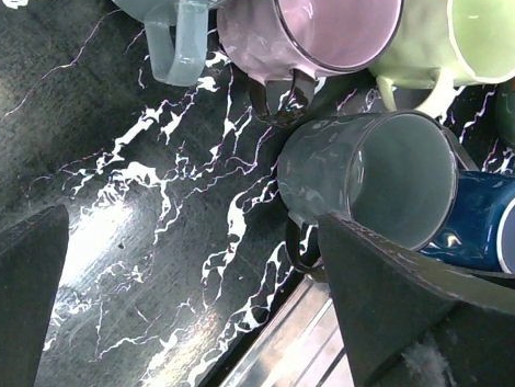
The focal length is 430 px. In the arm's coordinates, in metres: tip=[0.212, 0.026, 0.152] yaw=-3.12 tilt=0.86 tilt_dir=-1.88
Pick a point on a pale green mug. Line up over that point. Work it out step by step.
Pale green mug: at (468, 31)
Where the gripper would land: (119, 179)
Offset right in the image ≈ 0.250 m
Offset up in the image ≈ 0.112 m
Image right, in the arm's axes = (cos(yaw), sin(yaw)) = (cos(-3.12), sin(-3.12)) = (-1.000, -0.022)
Image up, in the arm's axes = (-sin(yaw), cos(yaw)) = (0.022, -1.000)
Move = offset right × image right + offset up × image up = 0.250 × (-1.000, -0.022) + 0.112 × (0.022, -1.000) = (-0.248, -0.118) m
Goal = tip + move = (0.212, 0.026) + (-0.248, -0.118) = (-0.036, -0.092) m
Distance to move = √((-0.248)² + (-0.118)²) = 0.275 m
Lined up to begin with (within 0.02 m)? 0.275 ≥ 0.02, so no
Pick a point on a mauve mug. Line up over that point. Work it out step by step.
Mauve mug: at (322, 18)
Where the gripper would land: (119, 179)
Offset right in the image ≈ 0.139 m
Offset up in the image ≈ 0.115 m
Image right, in the arm's axes = (cos(yaw), sin(yaw)) = (cos(-3.12), sin(-3.12)) = (-1.000, -0.022)
Image up, in the arm's axes = (-sin(yaw), cos(yaw)) = (0.022, -1.000)
Move = offset right × image right + offset up × image up = 0.139 × (-1.000, -0.022) + 0.115 × (0.022, -1.000) = (-0.136, -0.118) m
Goal = tip + move = (0.212, 0.026) + (-0.136, -0.118) = (0.076, -0.092) m
Distance to move = √((-0.136)² + (-0.118)²) = 0.180 m
Lined up to begin with (within 0.02 m)? 0.180 ≥ 0.02, so no
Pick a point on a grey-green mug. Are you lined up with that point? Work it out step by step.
Grey-green mug: at (380, 171)
Where the gripper would land: (119, 179)
Offset right in the image ≈ 0.193 m
Offset up in the image ≈ 0.005 m
Image right, in the arm's axes = (cos(yaw), sin(yaw)) = (cos(-3.12), sin(-3.12)) = (-1.000, -0.022)
Image up, in the arm's axes = (-sin(yaw), cos(yaw)) = (0.022, -1.000)
Move = offset right × image right + offset up × image up = 0.193 × (-1.000, -0.022) + 0.005 × (0.022, -1.000) = (-0.193, -0.009) m
Goal = tip + move = (0.212, 0.026) + (-0.193, -0.009) = (0.019, 0.017) m
Distance to move = √((-0.193)² + (-0.009)²) = 0.193 m
Lined up (within 0.02 m)? 0.193 ≥ 0.02, so no
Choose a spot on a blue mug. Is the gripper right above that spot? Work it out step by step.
Blue mug: at (495, 230)
Where the gripper would land: (119, 179)
Offset right in the image ≈ 0.228 m
Offset up in the image ≈ -0.030 m
Image right, in the arm's axes = (cos(yaw), sin(yaw)) = (cos(-3.12), sin(-3.12)) = (-1.000, -0.022)
Image up, in the arm's axes = (-sin(yaw), cos(yaw)) = (0.022, -1.000)
Move = offset right × image right + offset up × image up = 0.228 × (-1.000, -0.022) + (-0.030) × (0.022, -1.000) = (-0.229, 0.025) m
Goal = tip + move = (0.212, 0.026) + (-0.229, 0.025) = (-0.017, 0.051) m
Distance to move = √((-0.229)² + 0.025²) = 0.230 m
Lined up (within 0.02 m)? 0.230 ≥ 0.02, so no
